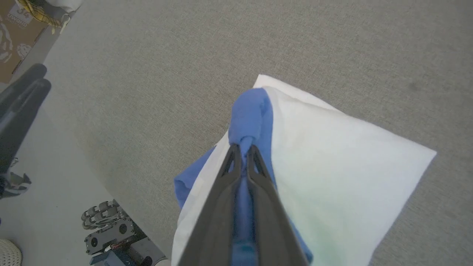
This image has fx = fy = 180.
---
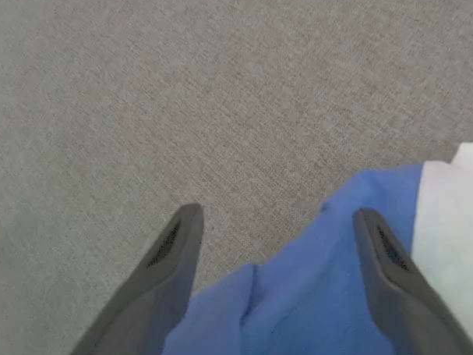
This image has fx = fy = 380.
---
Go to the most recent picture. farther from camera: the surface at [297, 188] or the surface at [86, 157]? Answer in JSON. {"estimate": "surface at [86, 157]"}
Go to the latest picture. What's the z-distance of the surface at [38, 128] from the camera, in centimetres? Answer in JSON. {"estimate_cm": 22.0}
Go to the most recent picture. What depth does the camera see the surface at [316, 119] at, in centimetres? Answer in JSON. {"estimate_cm": 14.9}
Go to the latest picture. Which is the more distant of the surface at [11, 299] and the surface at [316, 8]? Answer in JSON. {"estimate": "surface at [11, 299]"}
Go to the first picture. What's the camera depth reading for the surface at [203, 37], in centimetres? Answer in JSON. {"estimate_cm": 24.2}
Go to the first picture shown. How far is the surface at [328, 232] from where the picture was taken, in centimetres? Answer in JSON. {"estimate_cm": 15.5}
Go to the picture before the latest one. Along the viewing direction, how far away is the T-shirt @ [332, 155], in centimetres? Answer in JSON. {"estimate_cm": 16.5}
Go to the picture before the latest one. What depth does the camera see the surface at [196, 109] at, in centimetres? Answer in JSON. {"estimate_cm": 22.0}
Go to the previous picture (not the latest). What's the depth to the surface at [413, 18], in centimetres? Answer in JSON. {"estimate_cm": 18.4}
